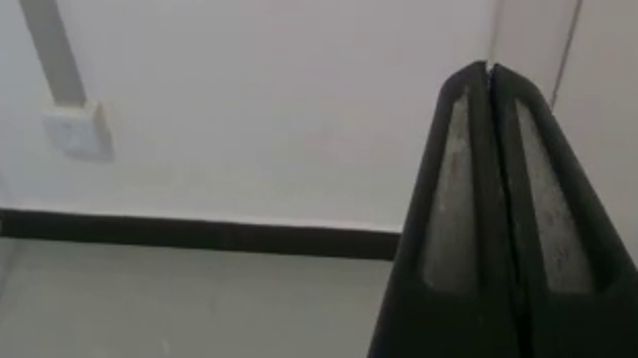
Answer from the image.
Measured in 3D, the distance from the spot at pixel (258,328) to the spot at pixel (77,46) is 22.3 inches.
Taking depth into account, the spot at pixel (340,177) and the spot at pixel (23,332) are 23.9 inches apart.
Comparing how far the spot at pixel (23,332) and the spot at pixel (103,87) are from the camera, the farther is the spot at pixel (23,332).
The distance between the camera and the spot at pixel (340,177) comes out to 47.0 inches.
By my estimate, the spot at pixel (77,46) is 41.3 inches from the camera.
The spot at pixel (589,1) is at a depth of 20.8 inches.
